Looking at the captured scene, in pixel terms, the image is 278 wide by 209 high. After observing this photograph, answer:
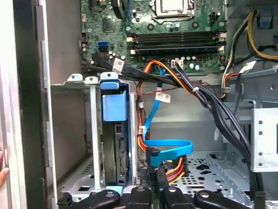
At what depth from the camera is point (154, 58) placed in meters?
0.31

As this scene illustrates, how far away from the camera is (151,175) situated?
0.492 ft

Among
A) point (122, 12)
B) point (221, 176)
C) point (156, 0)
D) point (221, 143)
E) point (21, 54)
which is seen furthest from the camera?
point (221, 143)

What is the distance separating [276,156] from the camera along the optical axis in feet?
0.56

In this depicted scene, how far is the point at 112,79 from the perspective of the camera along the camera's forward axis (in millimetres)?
181

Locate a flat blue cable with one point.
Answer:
(167, 153)

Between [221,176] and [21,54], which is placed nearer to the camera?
[21,54]

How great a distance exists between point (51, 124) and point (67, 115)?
88mm

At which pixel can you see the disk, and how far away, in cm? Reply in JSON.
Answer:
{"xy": [114, 143], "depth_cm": 19.1}

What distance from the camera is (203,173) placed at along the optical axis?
0.871 feet

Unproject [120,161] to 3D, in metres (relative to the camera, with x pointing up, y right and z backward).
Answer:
(-0.058, -0.019, -0.191)

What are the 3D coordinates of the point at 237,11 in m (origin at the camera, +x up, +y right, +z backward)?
(0.148, 0.156, -0.289)

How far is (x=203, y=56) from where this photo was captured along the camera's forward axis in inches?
12.19

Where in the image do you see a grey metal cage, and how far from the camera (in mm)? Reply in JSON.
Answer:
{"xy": [86, 129], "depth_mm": 339}

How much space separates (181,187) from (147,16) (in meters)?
0.27

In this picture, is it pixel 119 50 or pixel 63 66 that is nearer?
pixel 63 66

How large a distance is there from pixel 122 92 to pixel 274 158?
160mm

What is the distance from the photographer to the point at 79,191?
19.4cm

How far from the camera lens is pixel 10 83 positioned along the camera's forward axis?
1.149 feet

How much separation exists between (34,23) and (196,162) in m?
0.29
